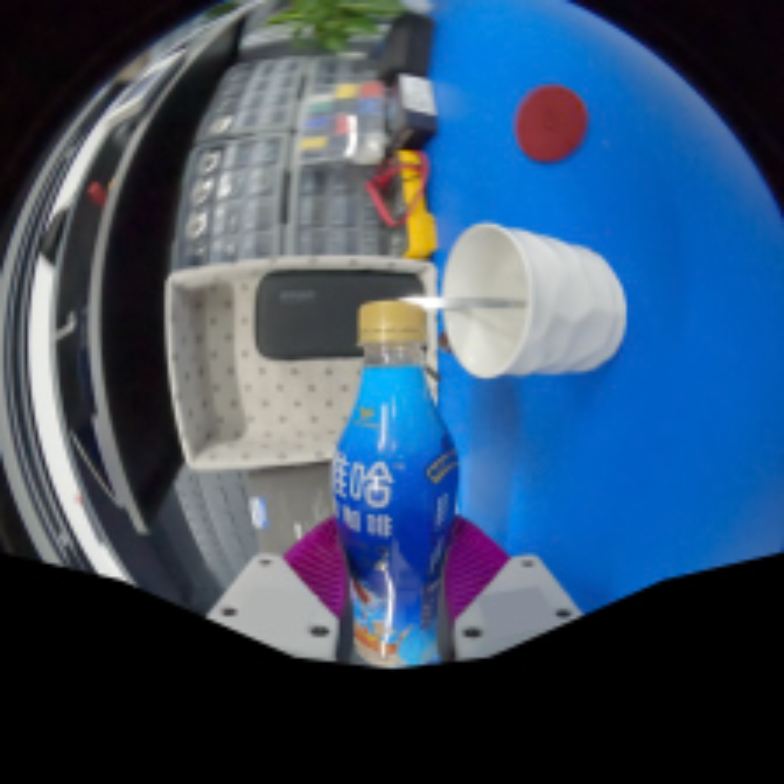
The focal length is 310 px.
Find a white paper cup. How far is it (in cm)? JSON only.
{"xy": [533, 299], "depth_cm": 11.5}
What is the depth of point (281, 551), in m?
0.40
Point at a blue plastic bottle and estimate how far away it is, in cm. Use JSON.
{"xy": [393, 491], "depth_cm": 9.3}
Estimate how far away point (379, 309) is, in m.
0.10
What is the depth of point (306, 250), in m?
0.42
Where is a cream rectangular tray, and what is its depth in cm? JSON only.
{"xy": [274, 404], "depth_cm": 42.3}
